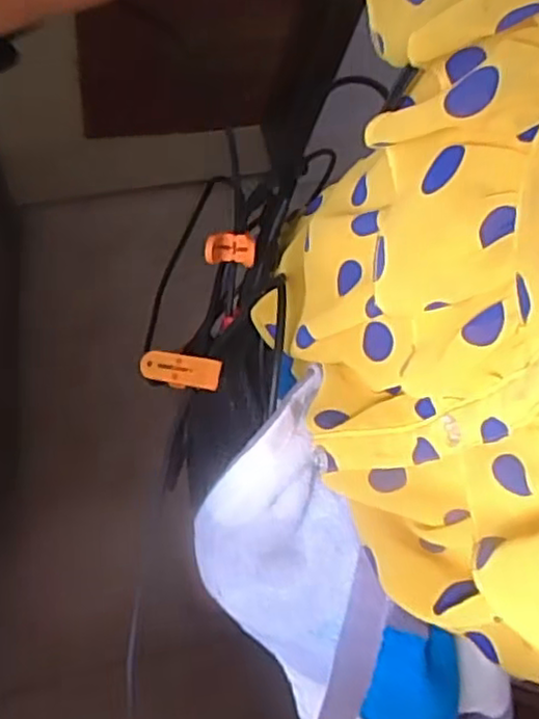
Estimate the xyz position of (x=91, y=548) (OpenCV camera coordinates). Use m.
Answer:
(-0.269, 0.276, 1.102)

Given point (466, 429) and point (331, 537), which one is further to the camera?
point (331, 537)

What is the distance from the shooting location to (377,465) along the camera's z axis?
1.127ft

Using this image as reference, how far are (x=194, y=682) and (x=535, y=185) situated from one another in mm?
985

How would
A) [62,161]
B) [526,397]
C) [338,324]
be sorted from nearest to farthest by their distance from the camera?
1. [526,397]
2. [338,324]
3. [62,161]

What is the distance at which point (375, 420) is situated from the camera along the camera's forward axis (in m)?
0.350

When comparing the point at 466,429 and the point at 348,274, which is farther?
the point at 348,274

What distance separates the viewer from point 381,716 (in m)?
0.392

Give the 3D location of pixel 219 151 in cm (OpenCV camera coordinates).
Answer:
(-11.6, -48.7, 158.1)

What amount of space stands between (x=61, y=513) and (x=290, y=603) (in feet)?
2.613

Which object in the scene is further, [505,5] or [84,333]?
[84,333]

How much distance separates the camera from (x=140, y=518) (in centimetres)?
114.2

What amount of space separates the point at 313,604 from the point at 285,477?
0.202ft

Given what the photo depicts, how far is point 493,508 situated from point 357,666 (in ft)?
0.480

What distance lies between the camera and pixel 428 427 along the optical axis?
12.70 inches

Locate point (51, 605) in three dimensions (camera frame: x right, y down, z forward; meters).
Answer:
(-0.308, 0.337, 1.039)

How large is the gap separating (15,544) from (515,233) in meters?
0.963

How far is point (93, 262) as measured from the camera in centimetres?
162.5

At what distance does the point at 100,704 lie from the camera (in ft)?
3.296

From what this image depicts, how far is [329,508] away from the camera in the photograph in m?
0.398

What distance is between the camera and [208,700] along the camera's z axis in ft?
3.435

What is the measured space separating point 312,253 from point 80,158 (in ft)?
4.192

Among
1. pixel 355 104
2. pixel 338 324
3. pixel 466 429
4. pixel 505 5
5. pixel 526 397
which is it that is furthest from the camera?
pixel 355 104
